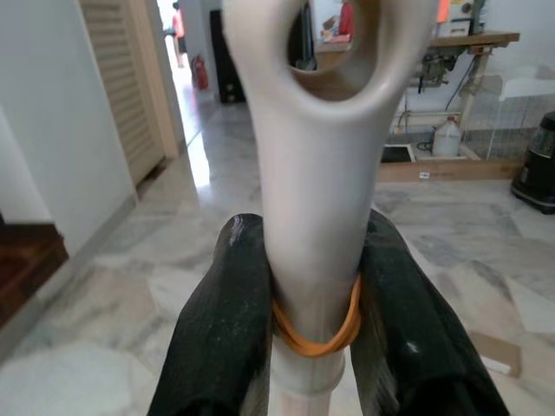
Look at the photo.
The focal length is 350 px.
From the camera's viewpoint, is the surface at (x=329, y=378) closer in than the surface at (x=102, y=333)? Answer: Yep.
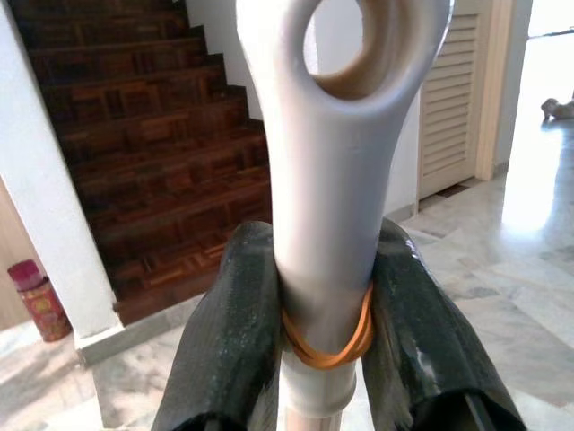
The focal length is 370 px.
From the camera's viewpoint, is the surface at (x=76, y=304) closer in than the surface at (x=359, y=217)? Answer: Nope.
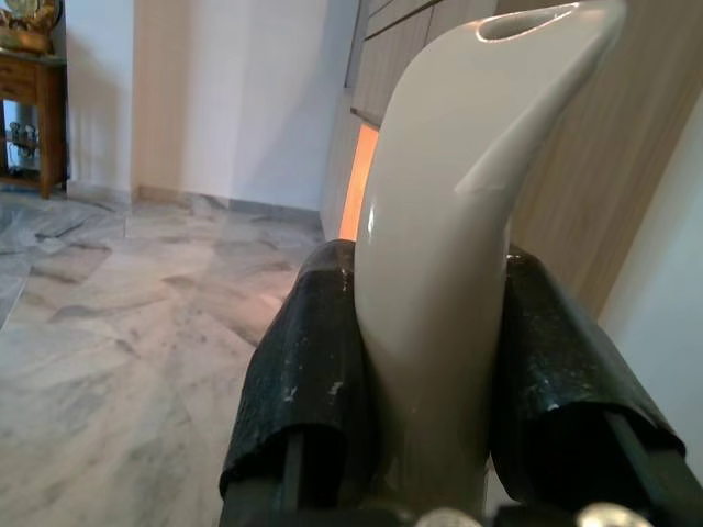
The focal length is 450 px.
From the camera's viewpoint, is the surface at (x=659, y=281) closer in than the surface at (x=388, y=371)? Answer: Nope.
